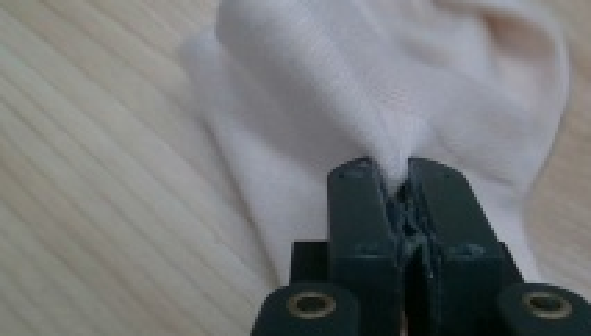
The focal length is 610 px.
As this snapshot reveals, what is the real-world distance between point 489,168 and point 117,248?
0.087 meters

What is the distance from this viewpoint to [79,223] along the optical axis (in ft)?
0.482

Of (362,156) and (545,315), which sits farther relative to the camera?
(362,156)

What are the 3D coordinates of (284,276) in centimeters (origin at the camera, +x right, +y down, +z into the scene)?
(-0.2, 2.3, 12.8)

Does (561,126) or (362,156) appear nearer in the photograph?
(362,156)

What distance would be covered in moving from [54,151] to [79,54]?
0.029m

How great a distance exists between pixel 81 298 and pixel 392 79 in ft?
0.278

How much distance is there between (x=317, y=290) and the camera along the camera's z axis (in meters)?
0.074

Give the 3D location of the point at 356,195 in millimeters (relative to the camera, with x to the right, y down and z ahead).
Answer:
(10, 4, 92)

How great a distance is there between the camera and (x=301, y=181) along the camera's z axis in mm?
124

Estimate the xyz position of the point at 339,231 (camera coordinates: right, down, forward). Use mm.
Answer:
(6, 9, 83)

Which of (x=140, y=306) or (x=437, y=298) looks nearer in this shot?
(x=437, y=298)

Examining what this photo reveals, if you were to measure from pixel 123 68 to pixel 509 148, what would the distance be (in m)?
0.100

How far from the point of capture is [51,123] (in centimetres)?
15.9

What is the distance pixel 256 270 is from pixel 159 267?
0.074ft

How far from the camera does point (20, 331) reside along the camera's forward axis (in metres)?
0.138

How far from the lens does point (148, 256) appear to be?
5.59 inches

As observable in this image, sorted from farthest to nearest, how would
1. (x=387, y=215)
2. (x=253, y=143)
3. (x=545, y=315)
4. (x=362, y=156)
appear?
(x=253, y=143) > (x=362, y=156) > (x=387, y=215) > (x=545, y=315)

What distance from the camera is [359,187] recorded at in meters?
0.095

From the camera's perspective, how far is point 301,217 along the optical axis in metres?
0.123

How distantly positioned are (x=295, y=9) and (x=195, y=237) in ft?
0.186

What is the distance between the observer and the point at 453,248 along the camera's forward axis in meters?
0.076

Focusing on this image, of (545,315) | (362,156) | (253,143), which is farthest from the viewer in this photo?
(253,143)
